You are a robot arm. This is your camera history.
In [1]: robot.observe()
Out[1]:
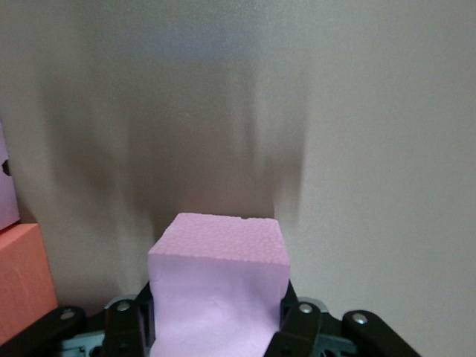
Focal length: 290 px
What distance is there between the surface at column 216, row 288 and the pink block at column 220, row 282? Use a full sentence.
From the surface at column 216, row 288 to the pink block at column 220, row 282 it is 0.3 cm.
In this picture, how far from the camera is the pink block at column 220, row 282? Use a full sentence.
The estimated depth of the pink block at column 220, row 282 from the camera is 12.3 cm.
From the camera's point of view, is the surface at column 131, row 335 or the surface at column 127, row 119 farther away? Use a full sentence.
Seen from the camera, of the surface at column 127, row 119 and the surface at column 131, row 335 the further one is the surface at column 127, row 119.
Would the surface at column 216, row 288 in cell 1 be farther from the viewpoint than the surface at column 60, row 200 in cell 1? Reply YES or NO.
NO
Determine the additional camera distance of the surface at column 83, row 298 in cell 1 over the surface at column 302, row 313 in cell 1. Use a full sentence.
The offset in depth of the surface at column 83, row 298 in cell 1 relative to the surface at column 302, row 313 in cell 1 is 7.6 cm.
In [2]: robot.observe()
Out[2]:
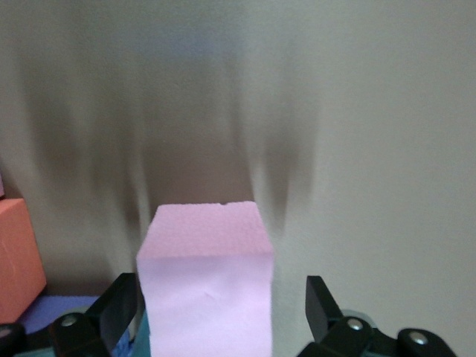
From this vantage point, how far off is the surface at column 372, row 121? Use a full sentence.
From where the picture was taken, the surface at column 372, row 121 is about 17.4 cm away.
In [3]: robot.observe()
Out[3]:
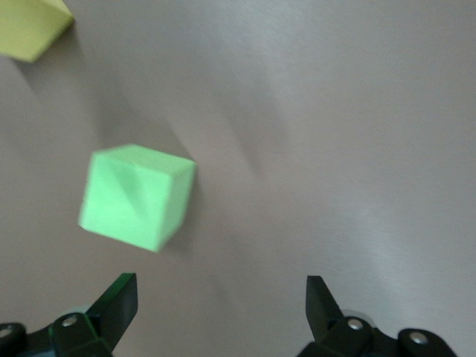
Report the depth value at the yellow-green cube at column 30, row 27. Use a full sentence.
The yellow-green cube at column 30, row 27 lies at roughly 22.3 cm from the camera.
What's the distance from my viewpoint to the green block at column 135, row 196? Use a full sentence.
The distance between the lens and the green block at column 135, row 196 is 20.3 cm.
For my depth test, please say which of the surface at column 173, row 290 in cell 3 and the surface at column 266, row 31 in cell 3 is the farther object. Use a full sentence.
From the camera's viewpoint, the farther of the surface at column 173, row 290 in cell 3 and the surface at column 266, row 31 in cell 3 is the surface at column 173, row 290 in cell 3.
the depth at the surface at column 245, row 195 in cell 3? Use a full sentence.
Along the camera's viewing axis, the surface at column 245, row 195 in cell 3 is 25.5 cm out.
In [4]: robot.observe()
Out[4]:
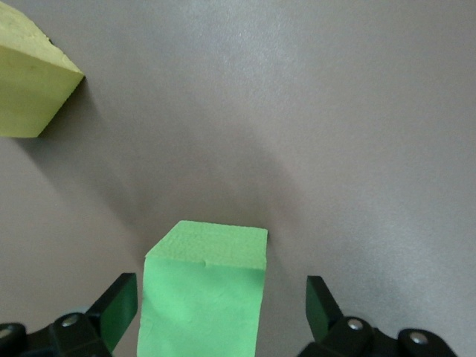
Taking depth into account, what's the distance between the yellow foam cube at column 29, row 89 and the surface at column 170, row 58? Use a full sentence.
Measured in 3D, the distance from the yellow foam cube at column 29, row 89 to the surface at column 170, row 58 is 8.3 cm.
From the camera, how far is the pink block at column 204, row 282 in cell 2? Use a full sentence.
The pink block at column 204, row 282 in cell 2 is at a depth of 12.6 cm.
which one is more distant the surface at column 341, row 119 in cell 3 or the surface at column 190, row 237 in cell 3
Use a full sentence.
Between the surface at column 190, row 237 in cell 3 and the surface at column 341, row 119 in cell 3, the one that lies farther from the camera is the surface at column 190, row 237 in cell 3.
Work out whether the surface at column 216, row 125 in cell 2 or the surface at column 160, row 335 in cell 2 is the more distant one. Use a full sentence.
Checking the surface at column 216, row 125 in cell 2 against the surface at column 160, row 335 in cell 2, the farther from the camera turns out to be the surface at column 216, row 125 in cell 2.
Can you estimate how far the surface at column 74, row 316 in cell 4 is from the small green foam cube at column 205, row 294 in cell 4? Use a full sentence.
The surface at column 74, row 316 in cell 4 lies at a distance from the small green foam cube at column 205, row 294 in cell 4 of about 5.6 cm.
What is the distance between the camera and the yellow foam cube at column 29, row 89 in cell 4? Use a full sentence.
The distance between the lens and the yellow foam cube at column 29, row 89 in cell 4 is 16.5 cm.
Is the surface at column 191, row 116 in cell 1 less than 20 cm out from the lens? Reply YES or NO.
YES
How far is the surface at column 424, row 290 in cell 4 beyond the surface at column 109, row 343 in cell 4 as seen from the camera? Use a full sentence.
Depth-wise, the surface at column 424, row 290 in cell 4 exceeds the surface at column 109, row 343 in cell 4 by 6.7 cm.
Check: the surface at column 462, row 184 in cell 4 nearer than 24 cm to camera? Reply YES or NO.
YES
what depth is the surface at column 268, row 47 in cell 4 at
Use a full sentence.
In camera coordinates, the surface at column 268, row 47 in cell 4 has a depth of 17.6 cm.
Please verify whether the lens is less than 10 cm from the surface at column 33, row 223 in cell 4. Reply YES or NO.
NO
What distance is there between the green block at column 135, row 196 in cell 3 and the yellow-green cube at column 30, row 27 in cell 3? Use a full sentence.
Measured in 3D, the distance from the green block at column 135, row 196 in cell 3 to the yellow-green cube at column 30, row 27 in cell 3 is 16.0 cm.
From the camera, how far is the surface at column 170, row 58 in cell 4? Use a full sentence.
The distance from the camera to the surface at column 170, row 58 in cell 4 is 18.4 cm.
